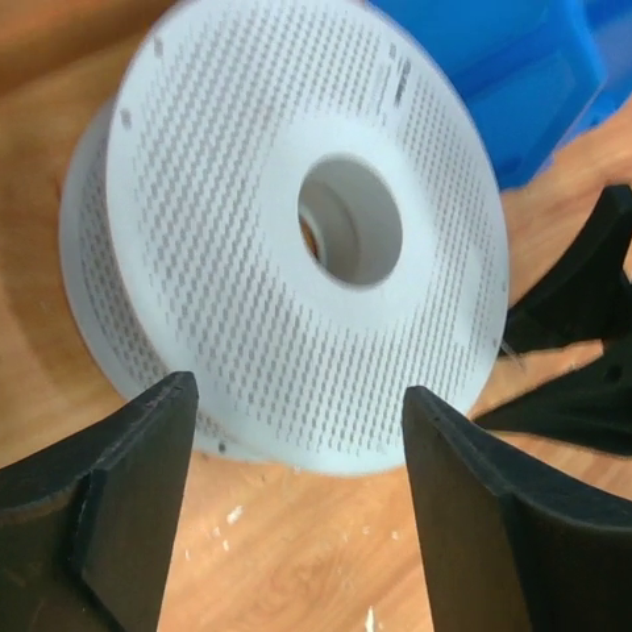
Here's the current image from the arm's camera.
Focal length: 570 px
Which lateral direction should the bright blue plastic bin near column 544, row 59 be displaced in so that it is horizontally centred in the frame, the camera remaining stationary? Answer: Left
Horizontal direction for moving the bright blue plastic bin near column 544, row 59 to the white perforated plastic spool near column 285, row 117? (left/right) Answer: Left
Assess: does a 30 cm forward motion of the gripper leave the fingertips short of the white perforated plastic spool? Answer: No
